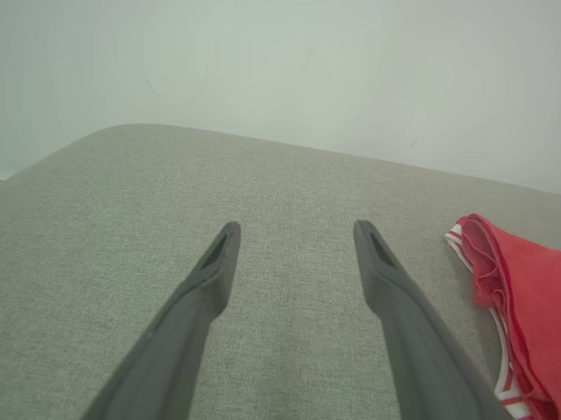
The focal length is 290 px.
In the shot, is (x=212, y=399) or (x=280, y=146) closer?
(x=212, y=399)

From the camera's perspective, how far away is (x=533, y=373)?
0.523 feet

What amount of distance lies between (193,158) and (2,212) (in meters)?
0.195

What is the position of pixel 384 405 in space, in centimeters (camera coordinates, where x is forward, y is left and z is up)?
(16.1, -6.3, -11.9)

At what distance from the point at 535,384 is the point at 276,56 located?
60.7 centimetres

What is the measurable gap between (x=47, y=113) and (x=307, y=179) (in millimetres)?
656

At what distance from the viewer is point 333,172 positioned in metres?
0.383

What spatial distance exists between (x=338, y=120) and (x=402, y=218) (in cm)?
37.9

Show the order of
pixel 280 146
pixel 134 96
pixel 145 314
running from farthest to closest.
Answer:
1. pixel 134 96
2. pixel 280 146
3. pixel 145 314

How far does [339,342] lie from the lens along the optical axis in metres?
0.186

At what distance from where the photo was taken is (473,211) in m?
0.343

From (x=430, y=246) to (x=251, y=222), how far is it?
7.00 inches

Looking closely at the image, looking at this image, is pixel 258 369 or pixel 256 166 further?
pixel 256 166

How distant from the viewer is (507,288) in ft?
0.653

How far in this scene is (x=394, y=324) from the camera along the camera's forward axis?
0.233 feet

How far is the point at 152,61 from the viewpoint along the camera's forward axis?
1.901 feet

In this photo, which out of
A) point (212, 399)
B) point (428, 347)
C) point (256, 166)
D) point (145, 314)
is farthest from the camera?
point (256, 166)

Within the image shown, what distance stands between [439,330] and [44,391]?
0.204 metres

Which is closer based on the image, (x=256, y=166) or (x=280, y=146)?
(x=256, y=166)

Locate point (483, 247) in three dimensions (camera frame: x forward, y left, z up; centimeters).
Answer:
(23.3, -17.7, -3.3)

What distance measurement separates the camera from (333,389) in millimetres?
166

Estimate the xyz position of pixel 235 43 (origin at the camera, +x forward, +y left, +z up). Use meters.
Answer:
(0.559, 0.087, 0.325)

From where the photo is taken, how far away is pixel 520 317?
186 mm
